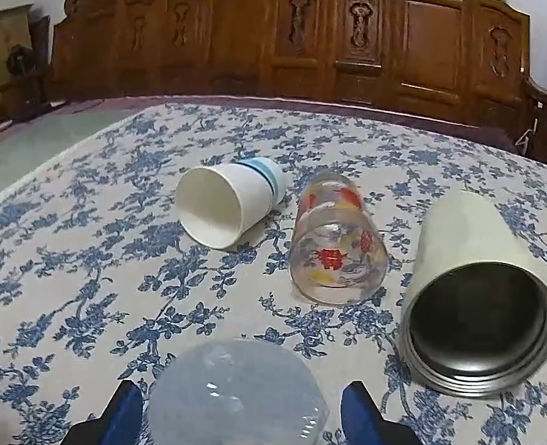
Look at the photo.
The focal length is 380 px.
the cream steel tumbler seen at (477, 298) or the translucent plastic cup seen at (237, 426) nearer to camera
translucent plastic cup
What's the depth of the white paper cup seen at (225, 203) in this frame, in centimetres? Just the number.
29.9
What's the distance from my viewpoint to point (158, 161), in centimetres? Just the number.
49.4
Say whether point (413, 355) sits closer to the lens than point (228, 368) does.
No.
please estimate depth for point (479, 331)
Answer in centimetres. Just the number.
20.2
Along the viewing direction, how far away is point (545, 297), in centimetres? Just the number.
15.3
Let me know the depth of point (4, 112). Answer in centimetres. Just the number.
143.7
